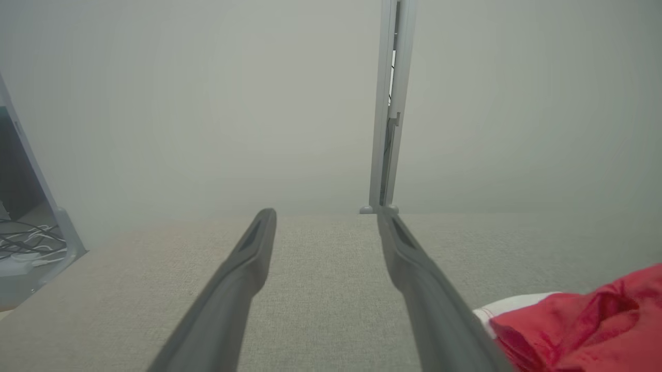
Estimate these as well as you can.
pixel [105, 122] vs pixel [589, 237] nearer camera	pixel [589, 237]
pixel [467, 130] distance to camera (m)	0.652
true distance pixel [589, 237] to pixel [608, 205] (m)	0.582
